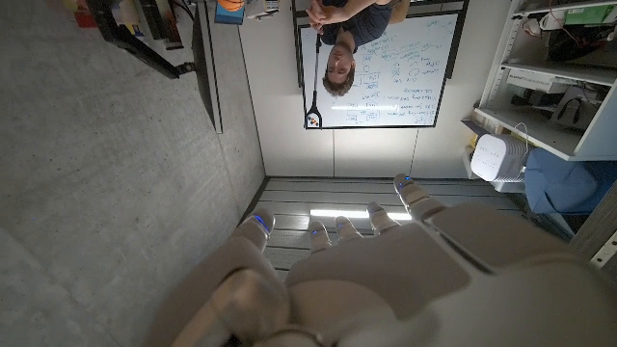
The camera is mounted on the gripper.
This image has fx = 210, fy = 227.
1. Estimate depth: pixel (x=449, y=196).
The distance between the lens and pixel (x=449, y=196) is 2202 mm.
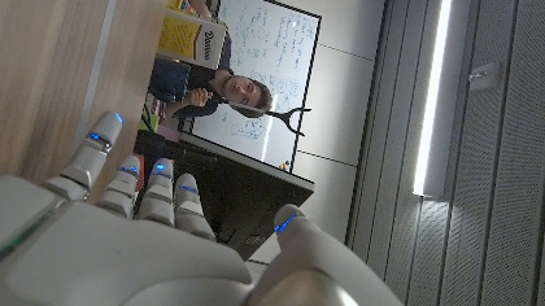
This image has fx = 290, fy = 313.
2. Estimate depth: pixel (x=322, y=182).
The distance between the lens and pixel (x=322, y=182) is 2557 mm.
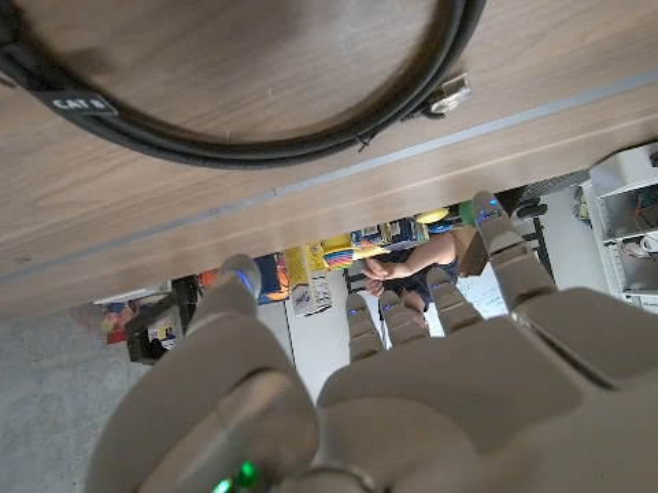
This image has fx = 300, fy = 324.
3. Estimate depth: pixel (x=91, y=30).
The distance between the lens and pixel (x=91, y=30) is 112 mm.
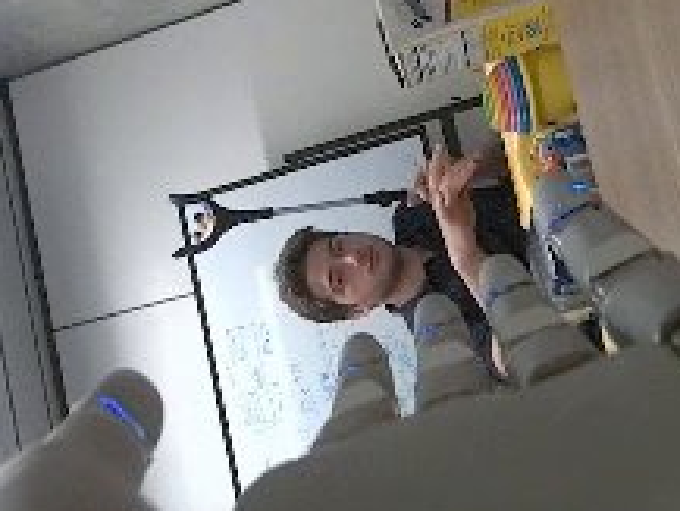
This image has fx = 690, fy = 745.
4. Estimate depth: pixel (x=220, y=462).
The distance between the lens and pixel (x=220, y=462) is 2393 mm.
